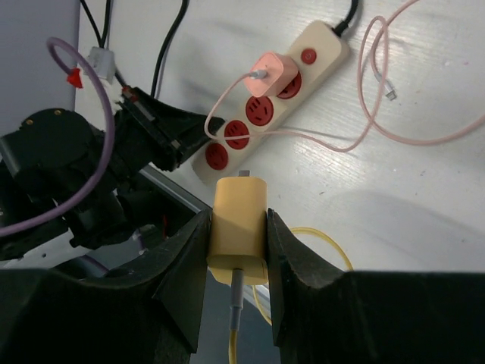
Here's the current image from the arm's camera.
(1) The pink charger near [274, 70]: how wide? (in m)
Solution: Around 0.050 metres across.
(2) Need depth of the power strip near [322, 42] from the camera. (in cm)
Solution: Roughly 29.5 centimetres.
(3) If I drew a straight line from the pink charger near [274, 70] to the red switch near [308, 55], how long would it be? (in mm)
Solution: Straight line: 52 millimetres.
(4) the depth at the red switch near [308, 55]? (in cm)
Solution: About 30.5 centimetres.
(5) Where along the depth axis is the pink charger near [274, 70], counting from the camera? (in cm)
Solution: Maybe 27.9 centimetres.
